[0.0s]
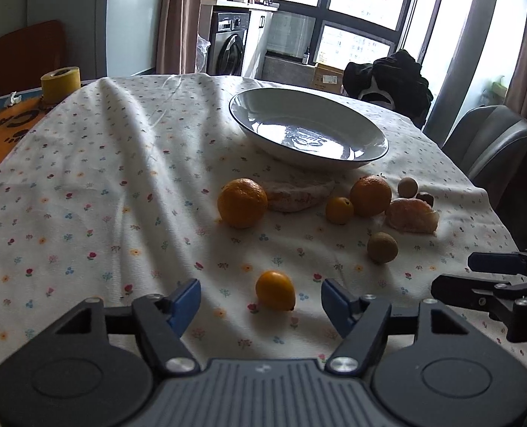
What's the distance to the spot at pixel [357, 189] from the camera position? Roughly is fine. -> 25 centimetres
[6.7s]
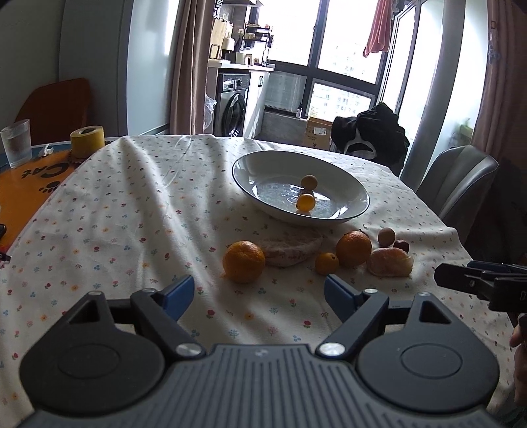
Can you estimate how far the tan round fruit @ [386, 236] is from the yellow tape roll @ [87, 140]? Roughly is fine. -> 56 centimetres
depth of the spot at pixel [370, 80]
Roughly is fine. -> 221 centimetres
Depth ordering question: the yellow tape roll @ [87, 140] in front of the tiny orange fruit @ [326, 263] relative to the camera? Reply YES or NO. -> NO
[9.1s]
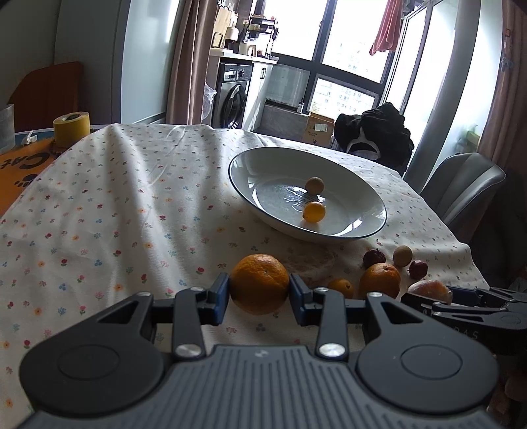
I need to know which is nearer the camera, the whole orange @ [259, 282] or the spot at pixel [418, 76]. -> The whole orange @ [259, 282]
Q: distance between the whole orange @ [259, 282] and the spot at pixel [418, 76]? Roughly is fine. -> 205 centimetres
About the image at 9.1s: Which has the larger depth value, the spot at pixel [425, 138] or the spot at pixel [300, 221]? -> The spot at pixel [425, 138]
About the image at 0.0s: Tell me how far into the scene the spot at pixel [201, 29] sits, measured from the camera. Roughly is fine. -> 132 centimetres
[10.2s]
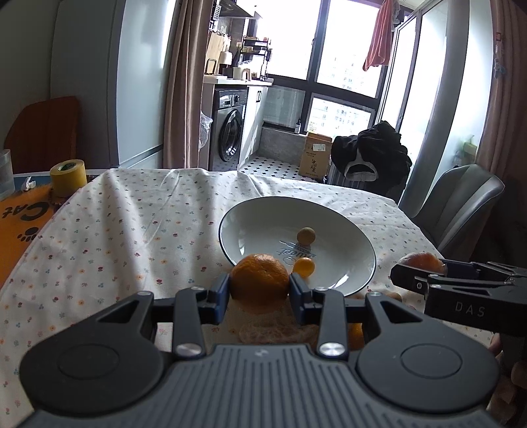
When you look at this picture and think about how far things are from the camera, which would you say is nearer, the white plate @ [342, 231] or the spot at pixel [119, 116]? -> The white plate @ [342, 231]
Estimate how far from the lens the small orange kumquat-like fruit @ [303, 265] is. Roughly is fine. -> 28 centimetres
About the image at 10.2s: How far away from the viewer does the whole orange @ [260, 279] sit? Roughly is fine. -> 13 centimetres
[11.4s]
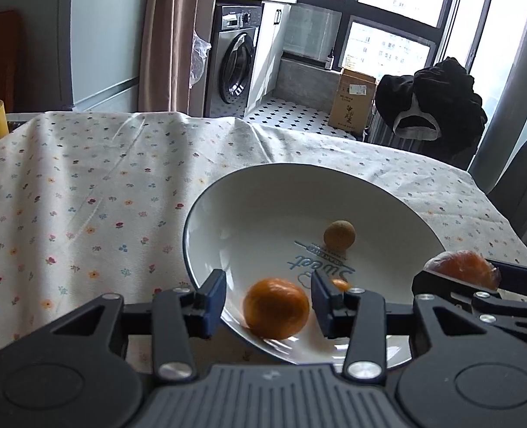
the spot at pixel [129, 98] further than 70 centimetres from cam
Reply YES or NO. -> YES
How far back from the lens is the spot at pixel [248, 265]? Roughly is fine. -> 24 centimetres
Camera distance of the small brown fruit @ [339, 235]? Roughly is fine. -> 25 centimetres
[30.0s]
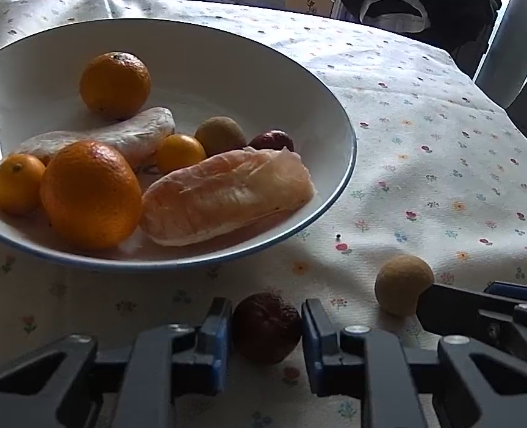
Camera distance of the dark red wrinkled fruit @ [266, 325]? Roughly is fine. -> 13 centimetres
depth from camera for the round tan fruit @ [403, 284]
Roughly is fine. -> 18 centimetres
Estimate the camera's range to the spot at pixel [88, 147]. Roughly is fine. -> 16 centimetres
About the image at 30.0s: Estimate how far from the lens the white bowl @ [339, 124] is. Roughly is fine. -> 22 centimetres
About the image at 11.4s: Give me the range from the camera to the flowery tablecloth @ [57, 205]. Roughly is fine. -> 24 centimetres
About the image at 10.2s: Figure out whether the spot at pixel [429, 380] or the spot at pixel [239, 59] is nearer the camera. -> The spot at pixel [429, 380]
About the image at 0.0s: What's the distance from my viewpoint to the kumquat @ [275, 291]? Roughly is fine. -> 17 centimetres
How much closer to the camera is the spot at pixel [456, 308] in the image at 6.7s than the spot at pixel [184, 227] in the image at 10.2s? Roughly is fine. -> 12 centimetres
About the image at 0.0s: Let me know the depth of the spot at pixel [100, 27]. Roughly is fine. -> 66 centimetres
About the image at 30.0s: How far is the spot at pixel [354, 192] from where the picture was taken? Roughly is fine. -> 24 centimetres
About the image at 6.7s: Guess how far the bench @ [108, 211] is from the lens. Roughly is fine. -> 27 centimetres
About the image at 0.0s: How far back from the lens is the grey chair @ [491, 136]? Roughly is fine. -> 85 centimetres
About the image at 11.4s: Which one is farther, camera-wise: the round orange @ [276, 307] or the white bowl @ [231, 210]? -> The white bowl
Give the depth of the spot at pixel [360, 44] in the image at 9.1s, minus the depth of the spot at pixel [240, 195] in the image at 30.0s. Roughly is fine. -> 179 centimetres
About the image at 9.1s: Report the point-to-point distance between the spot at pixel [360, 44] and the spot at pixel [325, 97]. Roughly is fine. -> 79 centimetres
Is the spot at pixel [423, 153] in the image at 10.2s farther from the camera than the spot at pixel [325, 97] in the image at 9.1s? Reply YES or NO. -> NO
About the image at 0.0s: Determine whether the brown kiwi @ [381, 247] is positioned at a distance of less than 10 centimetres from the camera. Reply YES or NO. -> NO
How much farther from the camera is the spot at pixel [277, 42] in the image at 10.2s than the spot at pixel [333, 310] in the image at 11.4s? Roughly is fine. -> 216 centimetres
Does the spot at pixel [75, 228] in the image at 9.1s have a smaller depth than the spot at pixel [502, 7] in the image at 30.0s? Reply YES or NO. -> YES
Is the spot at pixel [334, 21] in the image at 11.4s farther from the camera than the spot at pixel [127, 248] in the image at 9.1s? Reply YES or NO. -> YES
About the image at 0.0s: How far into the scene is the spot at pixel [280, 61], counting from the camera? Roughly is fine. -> 250 centimetres
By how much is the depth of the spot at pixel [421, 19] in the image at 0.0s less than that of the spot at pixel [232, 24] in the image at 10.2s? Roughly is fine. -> 56 centimetres
